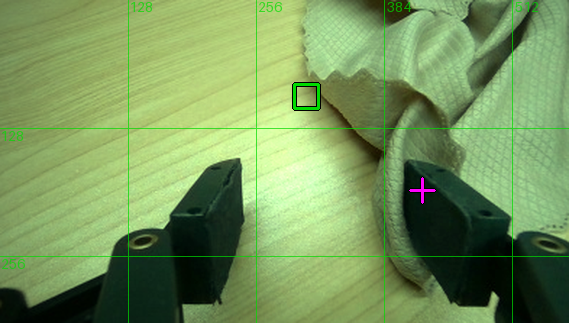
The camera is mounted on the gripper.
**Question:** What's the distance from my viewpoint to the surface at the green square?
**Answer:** About 0.138 m.

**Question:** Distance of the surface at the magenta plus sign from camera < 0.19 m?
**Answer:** Yes.

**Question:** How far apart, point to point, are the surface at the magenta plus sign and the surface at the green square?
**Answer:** About 0.072 m.

